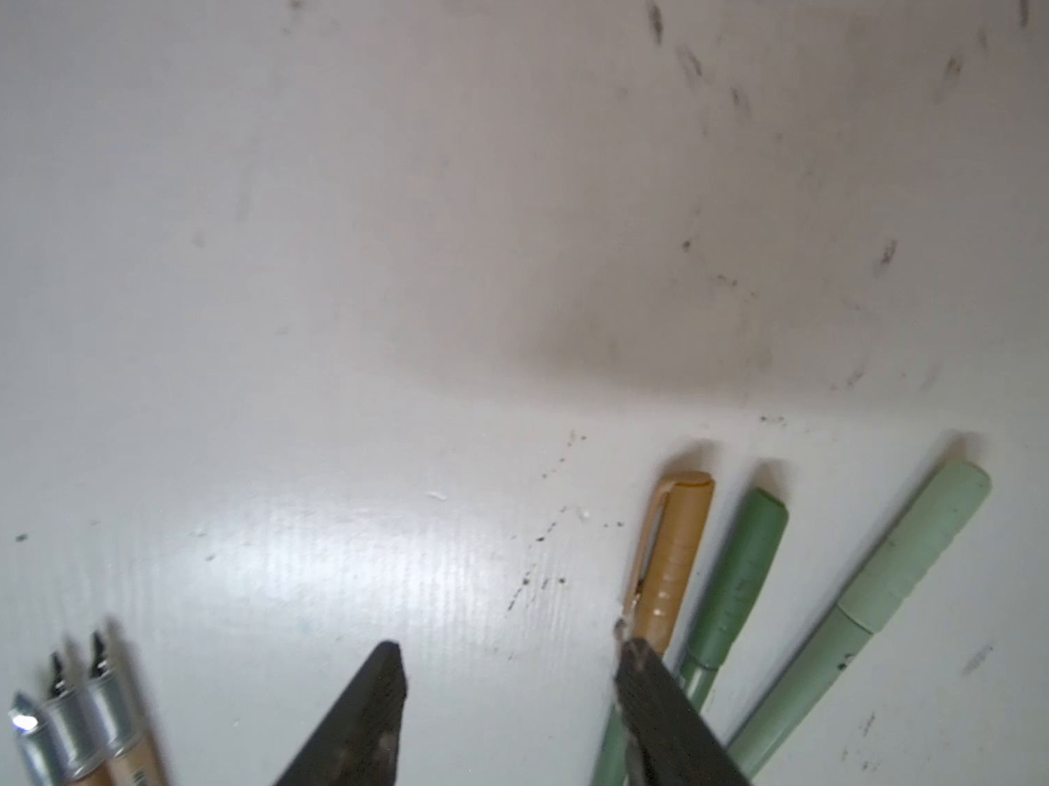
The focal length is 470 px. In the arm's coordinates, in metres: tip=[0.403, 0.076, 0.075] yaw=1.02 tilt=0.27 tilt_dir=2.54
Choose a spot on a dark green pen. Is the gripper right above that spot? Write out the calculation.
Dark green pen: pixel (739, 575)
Going straight down, the gripper lands at: (503, 522)
Gap right in the image ≈ 0.074 m
Gap up in the image ≈ -0.012 m
Image right, in the arm's axes = (cos(yaw), sin(yaw)) = (cos(1.02), sin(1.02)) = (0.523, 0.852)
Image up, in the arm's axes = (-sin(yaw), cos(yaw)) = (-0.852, 0.523)
Move = gap right × image right + gap up × image up = 0.074 × (0.523, 0.852) + (-0.012) × (-0.852, 0.523) = (0.049, 0.057) m
Target = tip + move = (0.403, 0.076) + (0.049, 0.057) = (0.452, 0.133) m
Distance to move = √(0.049² + 0.057²) = 0.075 m
Lined up (within 0.02 m)? 0.075 ≥ 0.02, so no
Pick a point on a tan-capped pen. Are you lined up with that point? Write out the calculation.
Tan-capped pen: pixel (673, 554)
Going straight down, the gripper lands at: (503, 522)
Gap right in the image ≈ 0.054 m
Gap up in the image ≈ -0.006 m
Image right, in the arm's axes = (cos(yaw), sin(yaw)) = (cos(1.02), sin(1.02)) = (0.523, 0.852)
Image up, in the arm's axes = (-sin(yaw), cos(yaw)) = (-0.852, 0.523)
Move = gap right × image right + gap up × image up = 0.054 × (0.523, 0.852) + (-0.006) × (-0.852, 0.523) = (0.033, 0.043) m
Target = tip + move = (0.403, 0.076) + (0.033, 0.043) = (0.436, 0.119) m
Distance to move = √(0.033² + 0.043²) = 0.054 m
Lined up (within 0.02 m)? 0.054 ≥ 0.02, so no
